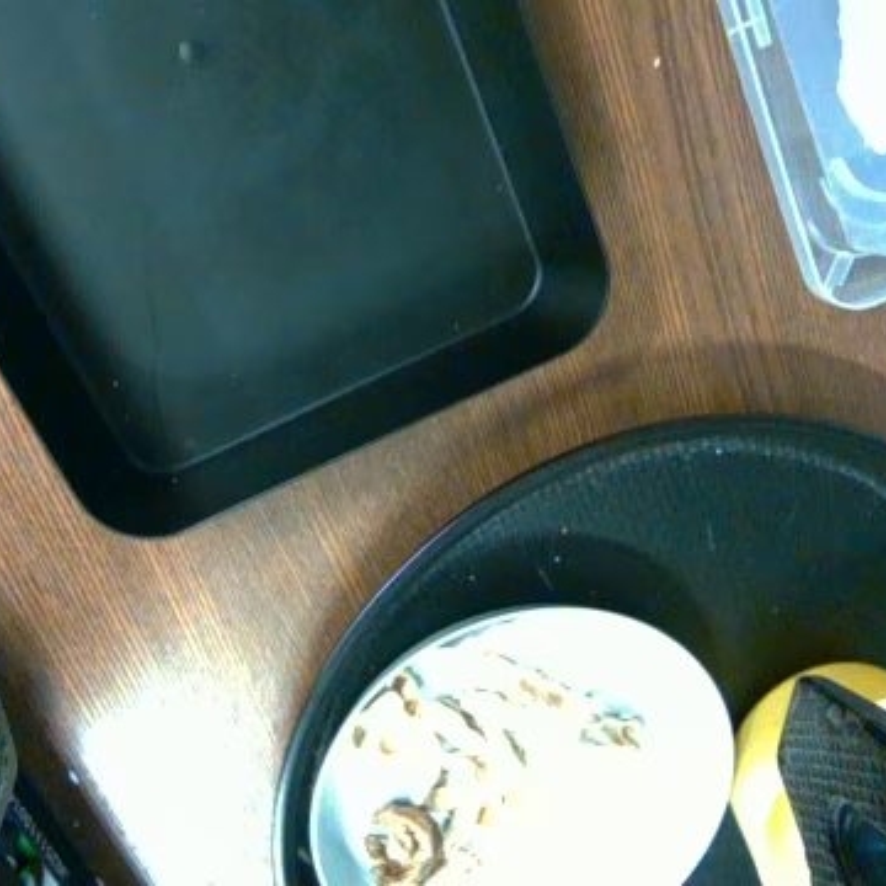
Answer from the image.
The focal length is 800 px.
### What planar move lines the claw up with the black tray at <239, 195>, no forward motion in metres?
Left by 0.056 metres and up by 0.028 metres.

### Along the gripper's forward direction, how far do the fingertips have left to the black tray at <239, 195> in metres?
0.214 metres.

